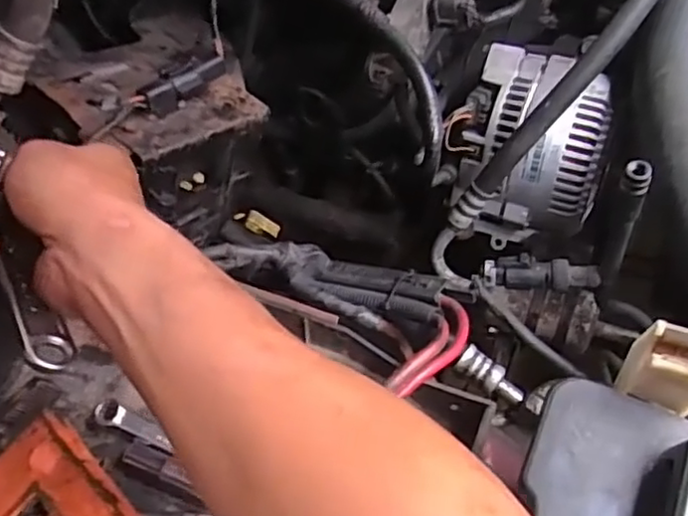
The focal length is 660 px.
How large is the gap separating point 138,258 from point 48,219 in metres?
0.054

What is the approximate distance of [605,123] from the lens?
1.650ft

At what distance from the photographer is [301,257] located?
0.492m

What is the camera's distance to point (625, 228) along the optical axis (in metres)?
0.389

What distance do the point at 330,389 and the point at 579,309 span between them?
1.095 ft

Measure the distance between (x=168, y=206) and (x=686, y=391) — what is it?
13.40 inches

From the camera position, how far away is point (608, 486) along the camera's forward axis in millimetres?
297

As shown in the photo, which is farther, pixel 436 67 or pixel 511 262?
pixel 436 67

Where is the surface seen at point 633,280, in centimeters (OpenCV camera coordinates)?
(35.3, 2.8, 76.9)

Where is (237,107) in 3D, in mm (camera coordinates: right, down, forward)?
(-79, -113, 512)

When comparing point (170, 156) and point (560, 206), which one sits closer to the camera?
point (170, 156)

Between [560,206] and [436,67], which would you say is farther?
[436,67]

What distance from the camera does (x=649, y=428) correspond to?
309 millimetres

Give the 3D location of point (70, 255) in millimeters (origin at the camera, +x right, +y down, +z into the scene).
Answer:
(-119, -1, 306)

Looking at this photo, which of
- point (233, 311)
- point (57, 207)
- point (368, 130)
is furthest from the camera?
point (368, 130)

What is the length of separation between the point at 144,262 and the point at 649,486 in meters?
0.247

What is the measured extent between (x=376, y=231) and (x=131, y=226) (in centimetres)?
40.6

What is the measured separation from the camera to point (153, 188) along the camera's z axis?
0.456 m

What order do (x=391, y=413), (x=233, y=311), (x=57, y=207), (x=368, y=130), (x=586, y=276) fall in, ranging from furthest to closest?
(x=368, y=130) > (x=586, y=276) > (x=57, y=207) > (x=233, y=311) > (x=391, y=413)

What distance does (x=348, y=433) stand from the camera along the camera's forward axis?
0.219 m

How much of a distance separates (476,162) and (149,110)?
9.91 inches

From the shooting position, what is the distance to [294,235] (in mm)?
816

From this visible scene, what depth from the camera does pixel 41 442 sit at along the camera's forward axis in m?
0.408
